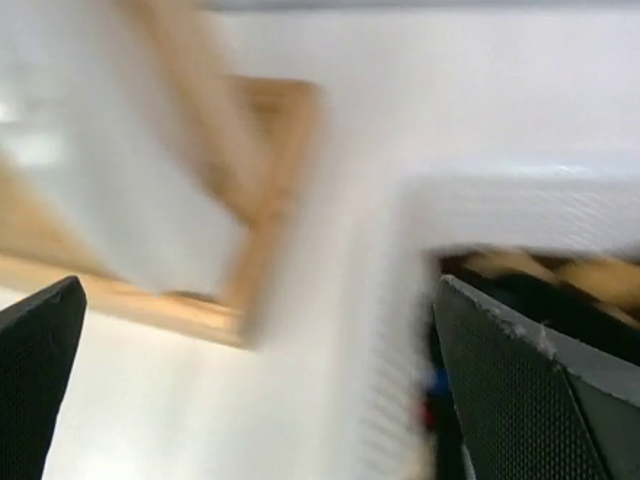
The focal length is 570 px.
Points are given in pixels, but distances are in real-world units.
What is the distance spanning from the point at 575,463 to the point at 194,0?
26.4cm

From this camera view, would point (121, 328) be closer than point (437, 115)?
Yes

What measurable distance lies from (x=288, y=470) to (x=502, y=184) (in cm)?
24.4

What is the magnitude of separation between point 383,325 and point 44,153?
0.20 m

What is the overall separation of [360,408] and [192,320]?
16.4cm

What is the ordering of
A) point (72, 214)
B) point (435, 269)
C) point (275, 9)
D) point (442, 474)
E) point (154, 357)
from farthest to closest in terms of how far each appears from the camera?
point (275, 9) → point (154, 357) → point (435, 269) → point (442, 474) → point (72, 214)

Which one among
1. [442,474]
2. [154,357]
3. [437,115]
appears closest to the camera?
[442,474]

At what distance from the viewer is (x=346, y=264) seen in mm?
477

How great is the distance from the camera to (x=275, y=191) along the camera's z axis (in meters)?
0.44

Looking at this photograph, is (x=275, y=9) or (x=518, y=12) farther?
(x=275, y=9)

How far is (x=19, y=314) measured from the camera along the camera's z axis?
0.11 metres

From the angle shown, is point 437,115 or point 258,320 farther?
point 437,115

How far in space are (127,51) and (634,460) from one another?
23.1 cm

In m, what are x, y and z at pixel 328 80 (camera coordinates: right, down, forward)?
(0.008, -0.163, 0.579)

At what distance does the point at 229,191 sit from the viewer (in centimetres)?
37.8

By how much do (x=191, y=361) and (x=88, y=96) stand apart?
290mm

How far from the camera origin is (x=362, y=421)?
1.028 ft

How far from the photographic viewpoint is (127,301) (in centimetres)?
44.6

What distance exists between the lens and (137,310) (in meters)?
0.46

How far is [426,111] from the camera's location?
539mm

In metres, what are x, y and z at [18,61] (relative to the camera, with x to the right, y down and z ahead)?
(-0.107, -0.063, 0.191)

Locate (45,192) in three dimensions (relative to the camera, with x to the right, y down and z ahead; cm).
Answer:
(-12.4, -2.1, 24.7)

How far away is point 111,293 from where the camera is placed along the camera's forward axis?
0.45 metres
